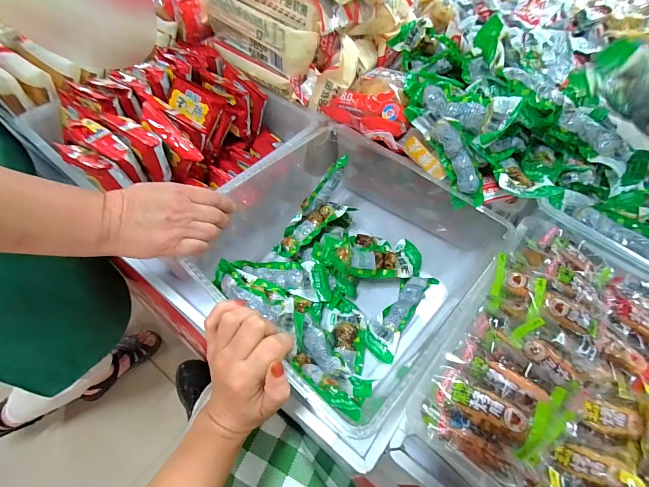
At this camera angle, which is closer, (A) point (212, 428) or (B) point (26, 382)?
(A) point (212, 428)

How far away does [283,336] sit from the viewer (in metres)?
0.298

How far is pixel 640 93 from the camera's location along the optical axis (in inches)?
13.08

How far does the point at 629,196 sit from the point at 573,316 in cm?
20.2

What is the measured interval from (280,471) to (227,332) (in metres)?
0.260

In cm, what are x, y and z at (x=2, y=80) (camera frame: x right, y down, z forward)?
(-40.6, -20.6, 42.9)

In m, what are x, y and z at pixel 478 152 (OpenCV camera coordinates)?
(0.184, -0.109, 0.407)

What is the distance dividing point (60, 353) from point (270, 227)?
43.3 cm

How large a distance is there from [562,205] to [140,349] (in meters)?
1.119

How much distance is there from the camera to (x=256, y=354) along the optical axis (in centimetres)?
28.4

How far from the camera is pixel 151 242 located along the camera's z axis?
13.22 inches

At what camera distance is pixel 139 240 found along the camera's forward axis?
0.335 m

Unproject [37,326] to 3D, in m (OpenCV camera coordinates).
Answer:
(-0.471, 0.136, 0.558)

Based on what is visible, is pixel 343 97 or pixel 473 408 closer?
pixel 473 408

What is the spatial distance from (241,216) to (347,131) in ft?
0.676

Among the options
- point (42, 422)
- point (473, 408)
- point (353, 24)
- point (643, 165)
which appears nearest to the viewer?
point (473, 408)

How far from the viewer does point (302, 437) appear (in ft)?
1.567

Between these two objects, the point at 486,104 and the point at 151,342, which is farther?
the point at 151,342

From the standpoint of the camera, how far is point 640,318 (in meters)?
0.345

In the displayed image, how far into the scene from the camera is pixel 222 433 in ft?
1.021

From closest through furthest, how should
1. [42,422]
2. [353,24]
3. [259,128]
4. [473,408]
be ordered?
[473,408]
[353,24]
[259,128]
[42,422]

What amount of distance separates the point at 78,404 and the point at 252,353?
1.026 m

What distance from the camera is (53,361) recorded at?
0.587 meters
